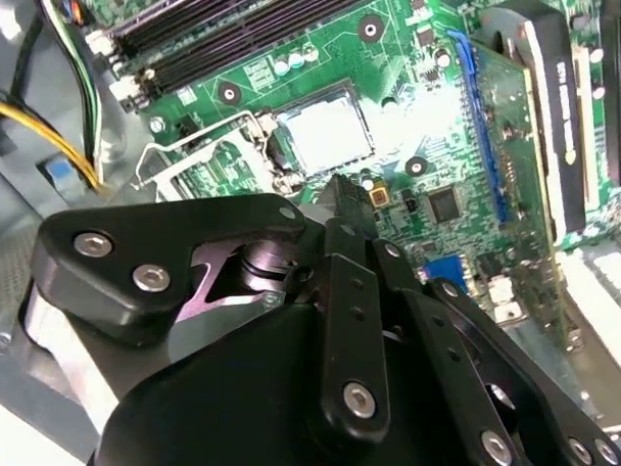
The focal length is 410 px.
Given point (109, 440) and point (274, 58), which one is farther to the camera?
point (274, 58)

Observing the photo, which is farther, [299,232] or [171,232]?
[299,232]

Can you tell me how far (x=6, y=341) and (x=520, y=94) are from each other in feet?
0.60

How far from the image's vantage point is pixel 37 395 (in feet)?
0.42

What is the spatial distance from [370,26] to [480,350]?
148mm

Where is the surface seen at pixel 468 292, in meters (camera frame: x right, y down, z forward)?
(0.100, 0.038, 0.254)

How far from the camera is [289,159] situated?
0.727 ft

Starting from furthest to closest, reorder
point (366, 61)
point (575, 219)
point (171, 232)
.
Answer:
1. point (366, 61)
2. point (575, 219)
3. point (171, 232)

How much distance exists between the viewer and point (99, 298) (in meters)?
0.07

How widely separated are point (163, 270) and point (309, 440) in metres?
0.04

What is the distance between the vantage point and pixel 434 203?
0.23 meters

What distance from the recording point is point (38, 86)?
0.22m

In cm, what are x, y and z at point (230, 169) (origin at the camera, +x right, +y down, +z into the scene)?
(-4.5, -3.6, 22.8)

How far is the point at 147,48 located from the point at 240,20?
0.153ft

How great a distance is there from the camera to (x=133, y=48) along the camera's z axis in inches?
7.31

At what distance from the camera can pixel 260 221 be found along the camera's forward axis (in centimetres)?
10.6

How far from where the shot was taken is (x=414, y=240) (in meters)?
0.25

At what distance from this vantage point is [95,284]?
6.6 centimetres

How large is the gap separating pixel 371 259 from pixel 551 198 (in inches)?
3.15

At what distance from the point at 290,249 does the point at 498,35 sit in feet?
0.37

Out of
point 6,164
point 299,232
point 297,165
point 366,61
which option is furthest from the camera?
point 6,164

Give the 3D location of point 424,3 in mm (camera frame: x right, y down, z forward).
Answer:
(50, -102, 176)

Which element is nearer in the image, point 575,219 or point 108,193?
point 575,219
